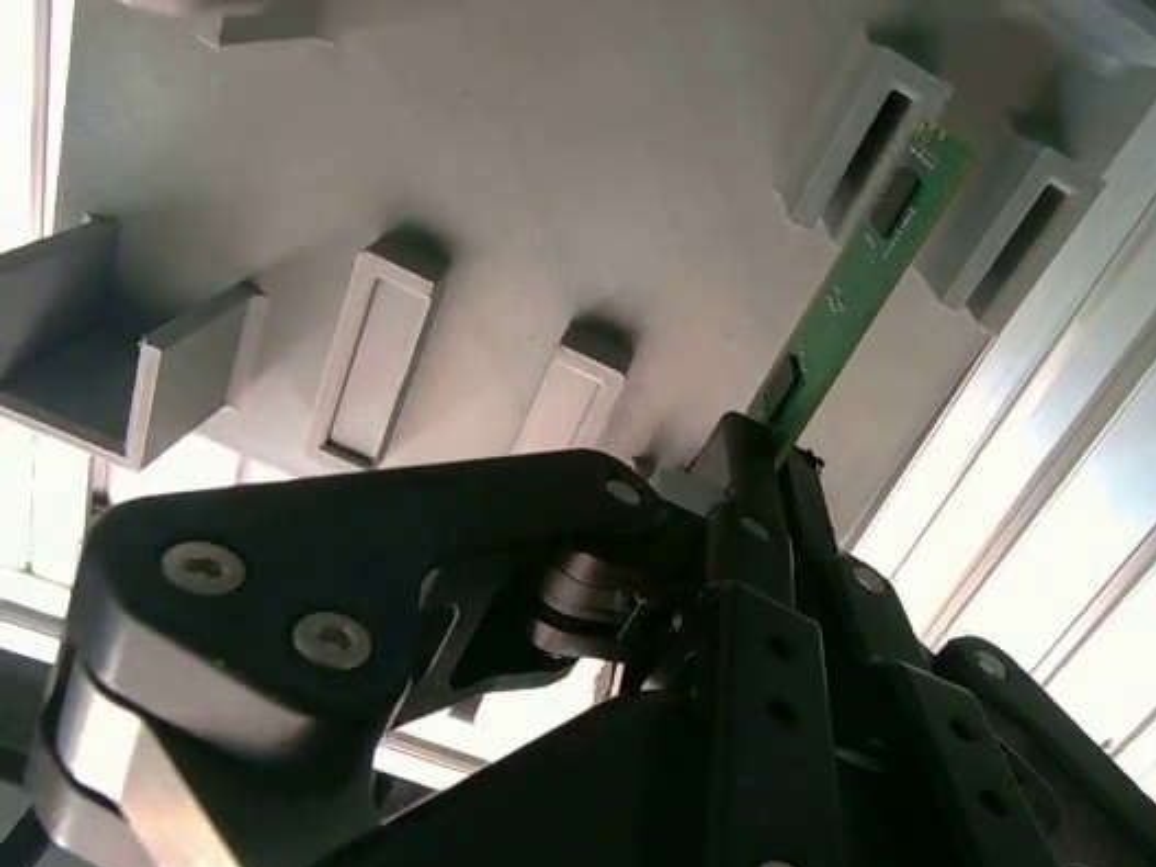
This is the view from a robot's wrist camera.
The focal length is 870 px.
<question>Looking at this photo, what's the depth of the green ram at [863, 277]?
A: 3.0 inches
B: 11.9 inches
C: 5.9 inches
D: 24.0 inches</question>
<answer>C</answer>
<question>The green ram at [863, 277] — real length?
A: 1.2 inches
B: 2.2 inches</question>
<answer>B</answer>
